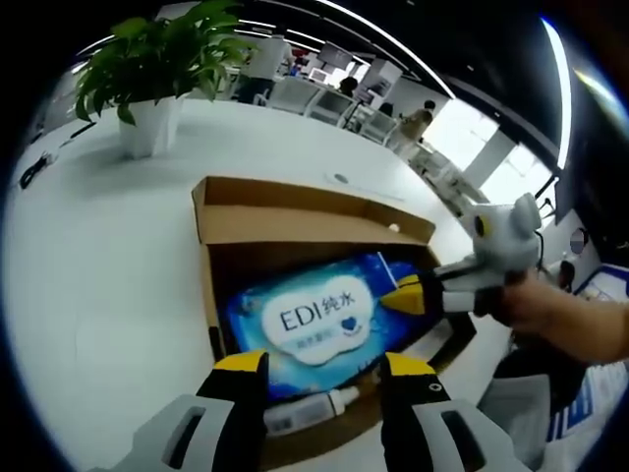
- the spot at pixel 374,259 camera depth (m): 0.230
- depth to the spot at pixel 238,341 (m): 0.158
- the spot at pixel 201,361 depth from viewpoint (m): 0.153
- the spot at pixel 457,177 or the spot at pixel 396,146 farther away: spot at pixel 457,177
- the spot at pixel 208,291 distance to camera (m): 0.114
